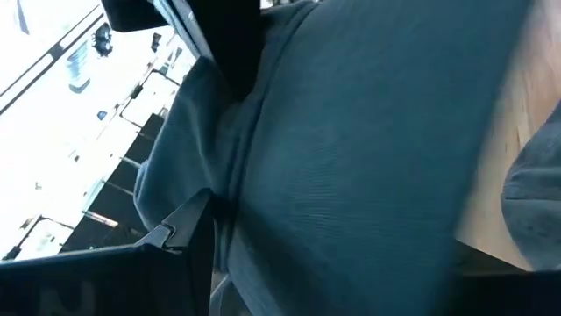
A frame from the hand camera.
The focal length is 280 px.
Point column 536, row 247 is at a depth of 25.9 cm.
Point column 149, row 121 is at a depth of 403.5 cm.
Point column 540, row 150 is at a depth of 29.3 cm.
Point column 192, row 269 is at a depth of 7.6 cm.
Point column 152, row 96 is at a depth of 405.0 cm.
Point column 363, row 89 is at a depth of 7.1 cm.
